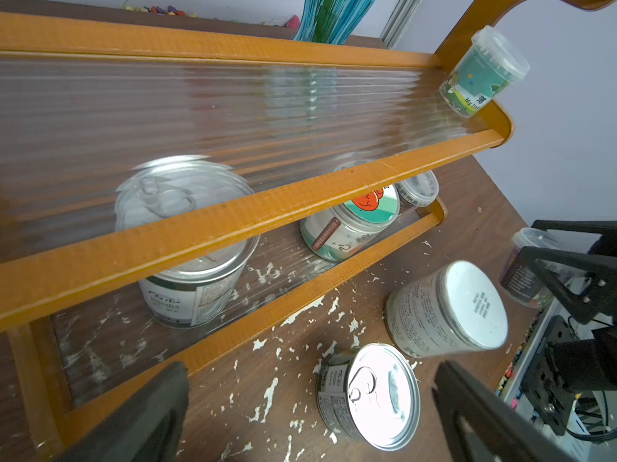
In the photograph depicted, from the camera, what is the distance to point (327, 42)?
0.317 meters

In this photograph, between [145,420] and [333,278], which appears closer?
[145,420]

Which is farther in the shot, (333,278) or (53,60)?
(333,278)

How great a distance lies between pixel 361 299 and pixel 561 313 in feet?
1.377

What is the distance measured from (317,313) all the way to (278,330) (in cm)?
4.9

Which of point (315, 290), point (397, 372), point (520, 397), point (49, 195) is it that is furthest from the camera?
point (520, 397)

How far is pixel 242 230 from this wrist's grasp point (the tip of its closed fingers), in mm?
67

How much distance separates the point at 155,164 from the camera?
0.450 ft

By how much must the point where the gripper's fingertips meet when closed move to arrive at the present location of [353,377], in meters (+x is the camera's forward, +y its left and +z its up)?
(0.125, -0.037, -0.066)

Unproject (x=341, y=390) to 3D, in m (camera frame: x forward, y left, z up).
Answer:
(0.219, -0.028, -0.125)

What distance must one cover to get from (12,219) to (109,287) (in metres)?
0.046

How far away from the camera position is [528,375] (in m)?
0.377

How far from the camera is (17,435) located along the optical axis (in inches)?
6.86

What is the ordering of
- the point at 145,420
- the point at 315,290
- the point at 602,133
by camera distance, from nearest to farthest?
the point at 145,420 → the point at 315,290 → the point at 602,133

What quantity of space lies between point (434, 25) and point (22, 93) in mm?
820

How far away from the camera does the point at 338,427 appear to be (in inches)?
9.16

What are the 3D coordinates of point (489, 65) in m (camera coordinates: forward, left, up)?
(0.261, -0.183, 0.158)

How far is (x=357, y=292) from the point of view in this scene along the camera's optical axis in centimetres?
32.9

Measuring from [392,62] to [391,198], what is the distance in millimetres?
146

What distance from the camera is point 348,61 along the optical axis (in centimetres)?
25.1

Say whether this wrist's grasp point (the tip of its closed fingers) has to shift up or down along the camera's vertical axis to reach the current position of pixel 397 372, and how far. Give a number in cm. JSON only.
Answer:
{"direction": "down", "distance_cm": 7.1}

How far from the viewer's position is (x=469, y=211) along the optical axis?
0.513 metres

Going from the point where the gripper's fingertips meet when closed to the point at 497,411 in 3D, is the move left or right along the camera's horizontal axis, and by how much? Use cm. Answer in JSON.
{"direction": "right", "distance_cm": 4.9}

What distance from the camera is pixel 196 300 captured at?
0.521ft

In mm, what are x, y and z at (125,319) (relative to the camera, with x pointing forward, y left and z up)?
(223, 156, -71)

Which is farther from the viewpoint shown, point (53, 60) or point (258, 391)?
point (258, 391)

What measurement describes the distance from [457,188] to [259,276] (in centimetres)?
45.8
